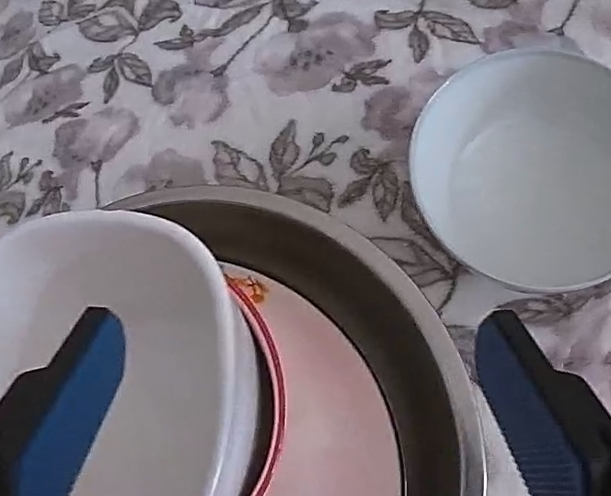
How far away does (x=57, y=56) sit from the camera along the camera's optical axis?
405 millimetres

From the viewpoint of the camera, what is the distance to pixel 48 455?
8.0cm

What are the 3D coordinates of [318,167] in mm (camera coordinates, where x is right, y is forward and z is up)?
(7, 303, 43)

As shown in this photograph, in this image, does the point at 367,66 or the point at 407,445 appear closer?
the point at 407,445

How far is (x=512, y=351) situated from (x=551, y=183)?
0.569 ft

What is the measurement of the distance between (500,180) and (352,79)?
0.378 ft

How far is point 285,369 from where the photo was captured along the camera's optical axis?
0.216m

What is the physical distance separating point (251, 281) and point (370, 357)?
56 mm

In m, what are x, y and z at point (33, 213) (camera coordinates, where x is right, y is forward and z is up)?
(-0.181, 0.346, 0.018)

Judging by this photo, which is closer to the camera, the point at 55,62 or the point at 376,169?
the point at 376,169

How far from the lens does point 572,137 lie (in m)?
0.243

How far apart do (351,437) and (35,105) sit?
0.343 m

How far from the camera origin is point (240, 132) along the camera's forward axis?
1.071ft

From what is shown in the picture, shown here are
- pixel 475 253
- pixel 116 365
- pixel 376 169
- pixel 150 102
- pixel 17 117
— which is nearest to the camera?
pixel 116 365

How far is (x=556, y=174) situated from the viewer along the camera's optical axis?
0.245m

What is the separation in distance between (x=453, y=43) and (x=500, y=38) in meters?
0.029

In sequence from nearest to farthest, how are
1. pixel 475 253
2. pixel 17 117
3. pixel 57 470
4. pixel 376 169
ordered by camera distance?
pixel 57 470 → pixel 475 253 → pixel 376 169 → pixel 17 117

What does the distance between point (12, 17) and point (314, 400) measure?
464 mm

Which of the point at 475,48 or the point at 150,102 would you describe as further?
the point at 150,102

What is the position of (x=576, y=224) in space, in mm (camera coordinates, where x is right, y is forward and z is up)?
(124, 238, 8)

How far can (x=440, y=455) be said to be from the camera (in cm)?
18.2

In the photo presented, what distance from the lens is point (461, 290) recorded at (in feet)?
0.847

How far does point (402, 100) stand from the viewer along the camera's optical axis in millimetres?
305
